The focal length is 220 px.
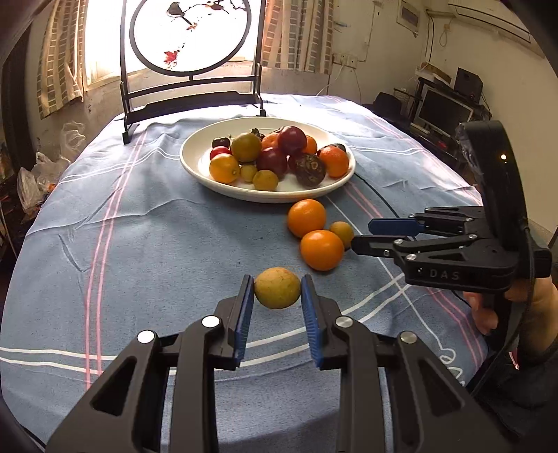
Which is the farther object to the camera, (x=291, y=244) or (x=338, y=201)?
(x=338, y=201)

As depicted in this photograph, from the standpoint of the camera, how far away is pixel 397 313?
0.158 meters

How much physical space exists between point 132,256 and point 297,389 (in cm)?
18.7

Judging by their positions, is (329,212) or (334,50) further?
(334,50)

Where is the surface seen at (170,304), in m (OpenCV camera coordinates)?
(-0.086, 0.062, 0.152)

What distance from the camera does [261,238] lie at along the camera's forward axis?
0.691 ft

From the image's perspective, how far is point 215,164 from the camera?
0.791ft

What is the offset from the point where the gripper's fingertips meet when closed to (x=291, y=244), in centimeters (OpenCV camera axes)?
(1.4, -1.9, 7.7)

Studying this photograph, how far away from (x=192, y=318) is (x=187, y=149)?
0.237 m

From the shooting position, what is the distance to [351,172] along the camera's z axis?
25.5cm

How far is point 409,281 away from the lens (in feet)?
0.385

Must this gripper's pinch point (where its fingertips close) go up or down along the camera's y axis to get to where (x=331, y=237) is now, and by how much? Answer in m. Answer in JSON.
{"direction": "up", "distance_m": 0.028}

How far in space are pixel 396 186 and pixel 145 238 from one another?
0.354m

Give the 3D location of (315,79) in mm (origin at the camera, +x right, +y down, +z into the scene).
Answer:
(240, -924, 1075)

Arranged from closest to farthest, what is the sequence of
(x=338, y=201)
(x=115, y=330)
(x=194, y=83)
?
(x=115, y=330)
(x=338, y=201)
(x=194, y=83)

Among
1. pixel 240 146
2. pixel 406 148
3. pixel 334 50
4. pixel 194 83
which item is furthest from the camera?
pixel 334 50

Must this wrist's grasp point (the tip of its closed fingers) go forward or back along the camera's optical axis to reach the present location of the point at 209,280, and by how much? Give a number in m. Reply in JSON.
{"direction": "forward", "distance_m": 0.042}

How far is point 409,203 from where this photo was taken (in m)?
0.280

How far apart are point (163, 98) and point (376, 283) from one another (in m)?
1.283

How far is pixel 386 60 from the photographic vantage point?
104.3 centimetres

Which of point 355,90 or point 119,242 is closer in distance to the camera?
point 119,242

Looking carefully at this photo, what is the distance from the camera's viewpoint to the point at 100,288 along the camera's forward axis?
146 millimetres

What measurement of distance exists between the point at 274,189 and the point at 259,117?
0.711ft

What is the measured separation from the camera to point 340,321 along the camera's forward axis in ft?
0.246

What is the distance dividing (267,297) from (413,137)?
129.1 centimetres

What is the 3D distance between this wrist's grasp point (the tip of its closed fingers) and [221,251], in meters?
0.082

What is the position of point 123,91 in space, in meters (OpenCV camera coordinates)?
(-0.360, -0.324, 0.328)
